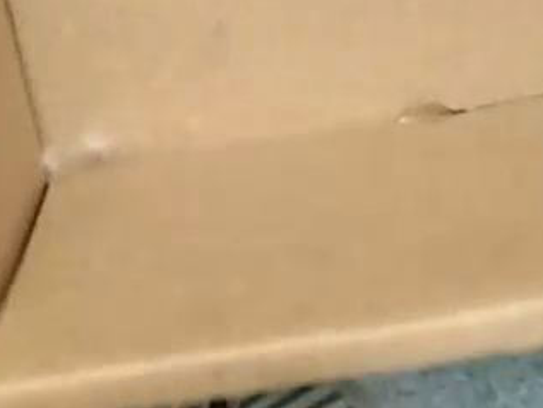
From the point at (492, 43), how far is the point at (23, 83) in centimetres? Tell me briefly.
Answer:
roughly 6.3 cm
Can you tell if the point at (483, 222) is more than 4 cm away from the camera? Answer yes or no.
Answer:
yes
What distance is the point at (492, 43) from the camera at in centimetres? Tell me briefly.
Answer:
Somewhere near 10.7 cm.
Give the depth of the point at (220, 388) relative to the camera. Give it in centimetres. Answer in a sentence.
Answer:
I'd say 6.7 cm.
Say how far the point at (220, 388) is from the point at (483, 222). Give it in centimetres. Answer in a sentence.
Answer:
I'd say 3.2 cm.
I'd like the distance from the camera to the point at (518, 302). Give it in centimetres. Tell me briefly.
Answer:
6.7 cm from the camera.
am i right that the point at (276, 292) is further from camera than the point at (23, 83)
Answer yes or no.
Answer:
no
